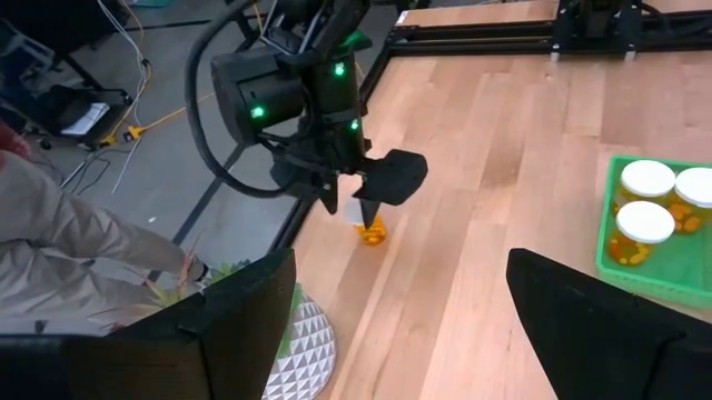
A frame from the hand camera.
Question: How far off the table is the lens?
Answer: The camera is 0.428 metres above the table.

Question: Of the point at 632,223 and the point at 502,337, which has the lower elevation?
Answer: The one that's lower is the point at 502,337.

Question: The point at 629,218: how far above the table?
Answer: Measured up from the table, the point at 629,218 is at 0.069 metres.

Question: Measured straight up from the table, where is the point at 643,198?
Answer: Measured up from the table, the point at 643,198 is at 0.060 metres.

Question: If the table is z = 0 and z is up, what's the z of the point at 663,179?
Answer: The point at 663,179 is 0.070 metres above the table.

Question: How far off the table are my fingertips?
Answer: The fingertips are 0.329 metres off the table.

